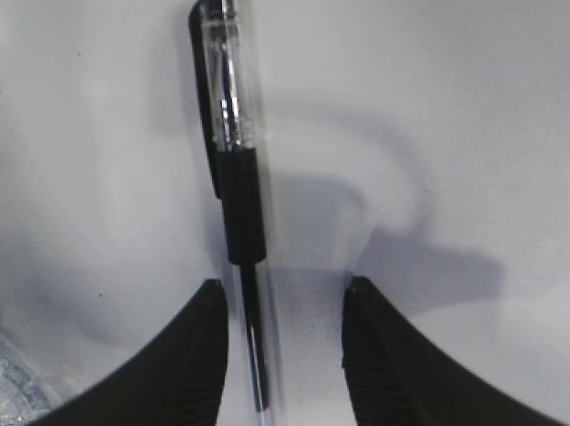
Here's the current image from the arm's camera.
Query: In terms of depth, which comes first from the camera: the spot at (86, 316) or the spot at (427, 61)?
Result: spot at (427, 61)
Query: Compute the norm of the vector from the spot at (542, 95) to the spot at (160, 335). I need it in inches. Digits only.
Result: 3.8
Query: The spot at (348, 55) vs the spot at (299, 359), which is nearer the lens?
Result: spot at (348, 55)
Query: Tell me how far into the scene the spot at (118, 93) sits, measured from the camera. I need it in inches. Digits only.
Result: 4.8
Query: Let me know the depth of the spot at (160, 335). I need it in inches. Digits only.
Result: 3.5
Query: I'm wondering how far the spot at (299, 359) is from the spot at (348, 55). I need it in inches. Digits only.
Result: 3.3
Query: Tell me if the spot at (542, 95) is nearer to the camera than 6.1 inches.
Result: yes
